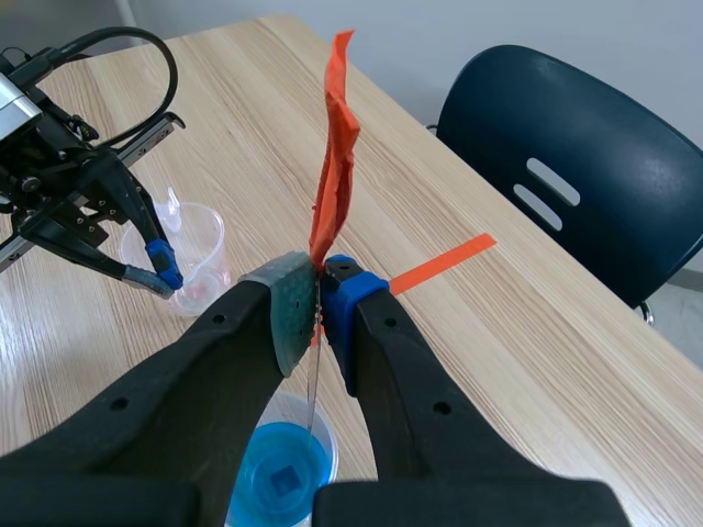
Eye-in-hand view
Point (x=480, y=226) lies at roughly 21.2 in from the camera.
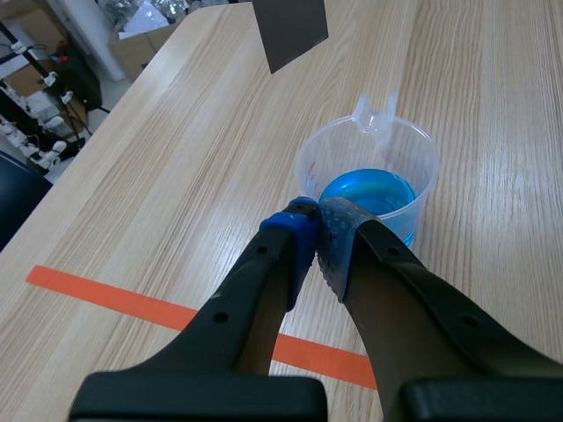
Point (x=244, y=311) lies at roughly 2.7 in from the camera.
